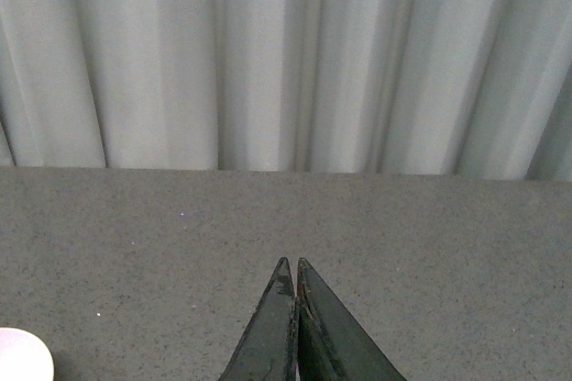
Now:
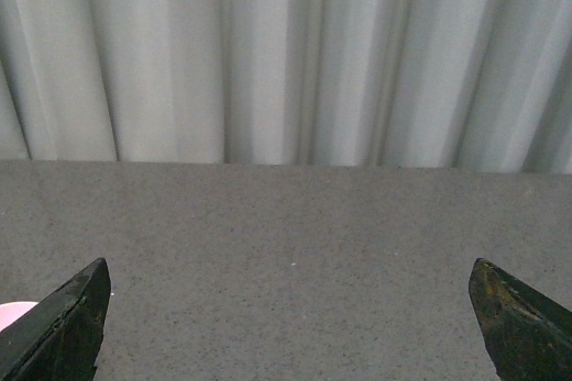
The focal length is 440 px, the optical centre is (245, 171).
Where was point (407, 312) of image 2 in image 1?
[411, 334]
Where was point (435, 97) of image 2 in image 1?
[437, 102]
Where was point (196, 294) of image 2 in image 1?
[187, 315]
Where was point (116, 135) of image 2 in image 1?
[104, 141]
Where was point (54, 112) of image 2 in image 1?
[39, 117]
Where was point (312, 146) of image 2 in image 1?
[310, 152]
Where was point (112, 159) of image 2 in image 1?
[101, 166]
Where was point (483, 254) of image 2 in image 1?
[488, 268]
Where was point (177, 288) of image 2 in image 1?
[167, 307]
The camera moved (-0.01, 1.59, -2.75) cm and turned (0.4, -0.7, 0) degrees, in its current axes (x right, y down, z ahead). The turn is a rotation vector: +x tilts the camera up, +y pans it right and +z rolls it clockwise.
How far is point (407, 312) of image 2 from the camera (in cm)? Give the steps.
Match in image 1: (411, 334)
Lens distortion: small
With the camera's turn undone = (411, 334) rotated by (-0.4, 0.7, 0) degrees = (418, 338)
Shift in y = 338 - 312 = 26 px
Pixels from centre = 338 - 171 = 167 px
Depth = (focal length * move down - pixels from centre * move ahead) / shift = (440 * 1.59 - 167 * (-2.75)) / 26 = (699.6 - (-459.25)) / 26 = 1158.85 / 26 = 44.6 cm
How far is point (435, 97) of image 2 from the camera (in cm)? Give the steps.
Match in image 1: (437, 102)
Lens distortion: small
With the camera's turn undone = (437, 102) rotated by (-0.4, 0.7, 0) degrees = (443, 105)
Shift in x = 443 - 435 = 8 px, too small to triangulate
Depth ≈ 64.8 cm
